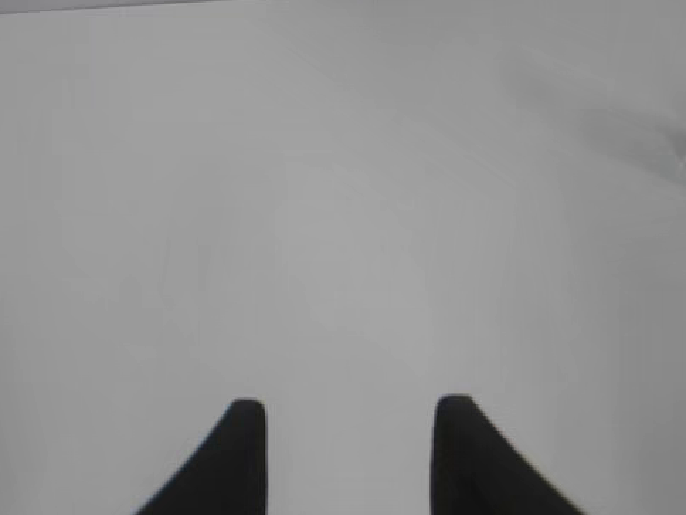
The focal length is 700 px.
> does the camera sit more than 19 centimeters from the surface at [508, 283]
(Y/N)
Y.
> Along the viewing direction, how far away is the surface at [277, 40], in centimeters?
65.5 centimeters.
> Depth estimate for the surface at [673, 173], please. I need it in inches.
20.5 inches.
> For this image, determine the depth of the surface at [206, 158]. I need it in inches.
21.5 inches.
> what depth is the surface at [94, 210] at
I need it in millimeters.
509 millimeters.
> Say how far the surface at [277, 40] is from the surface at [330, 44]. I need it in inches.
2.0 inches.
